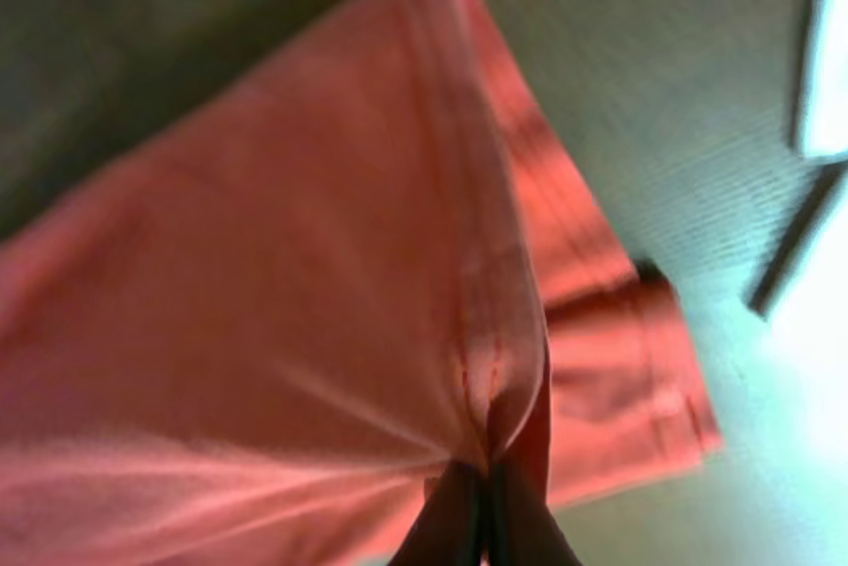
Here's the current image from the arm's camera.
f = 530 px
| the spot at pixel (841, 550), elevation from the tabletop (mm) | 0 |
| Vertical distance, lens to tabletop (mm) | 183 |
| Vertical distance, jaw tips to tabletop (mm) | 114 |
